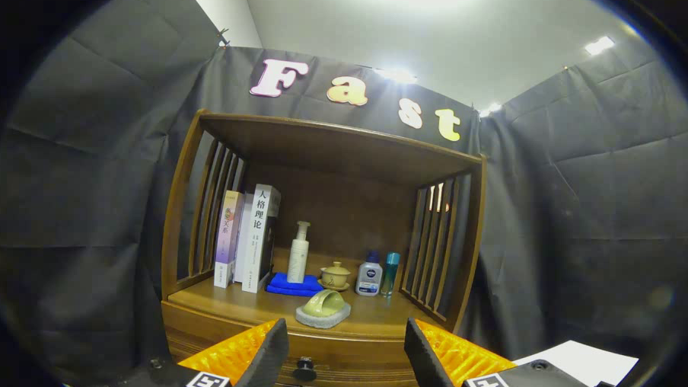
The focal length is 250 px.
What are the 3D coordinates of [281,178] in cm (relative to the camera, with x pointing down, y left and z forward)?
(-5.2, 18.0, 71.1)

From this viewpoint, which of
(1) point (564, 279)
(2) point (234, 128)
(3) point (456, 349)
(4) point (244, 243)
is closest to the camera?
(3) point (456, 349)

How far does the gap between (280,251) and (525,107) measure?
167.5cm

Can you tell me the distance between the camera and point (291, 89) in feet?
4.687

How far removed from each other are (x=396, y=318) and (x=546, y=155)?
3.808ft

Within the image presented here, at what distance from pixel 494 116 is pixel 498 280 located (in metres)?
1.309

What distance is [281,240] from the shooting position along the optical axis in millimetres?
676

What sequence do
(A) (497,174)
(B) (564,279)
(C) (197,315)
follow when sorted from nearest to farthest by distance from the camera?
(C) (197,315) → (B) (564,279) → (A) (497,174)

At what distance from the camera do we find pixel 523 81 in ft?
4.336

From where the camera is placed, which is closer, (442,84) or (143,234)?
(143,234)

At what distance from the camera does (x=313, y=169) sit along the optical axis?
2.303ft

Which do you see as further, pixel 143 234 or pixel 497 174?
pixel 497 174

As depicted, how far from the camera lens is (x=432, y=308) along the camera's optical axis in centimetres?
45.2

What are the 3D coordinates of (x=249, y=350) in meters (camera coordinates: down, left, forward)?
(0.084, 0.047, 0.090)

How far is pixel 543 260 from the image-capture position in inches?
30.28

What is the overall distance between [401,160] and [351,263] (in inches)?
14.59

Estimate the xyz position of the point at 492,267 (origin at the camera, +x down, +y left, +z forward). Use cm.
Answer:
(36.0, -67.1, 93.3)

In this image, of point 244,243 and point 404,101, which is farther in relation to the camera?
point 404,101

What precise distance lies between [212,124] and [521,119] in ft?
5.304

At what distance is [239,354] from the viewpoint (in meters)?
0.084

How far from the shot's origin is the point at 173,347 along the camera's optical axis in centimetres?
27.8

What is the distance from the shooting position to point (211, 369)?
0.216ft

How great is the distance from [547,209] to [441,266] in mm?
802
